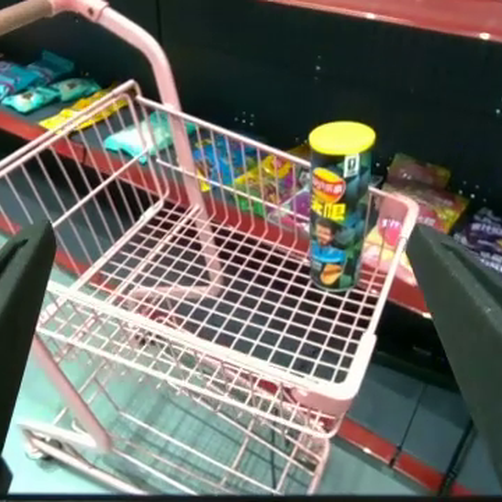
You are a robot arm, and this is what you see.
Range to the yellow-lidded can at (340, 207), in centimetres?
52.2 centimetres
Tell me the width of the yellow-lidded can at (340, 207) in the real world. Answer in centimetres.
6.9 centimetres
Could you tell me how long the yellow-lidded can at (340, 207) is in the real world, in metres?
0.219 metres
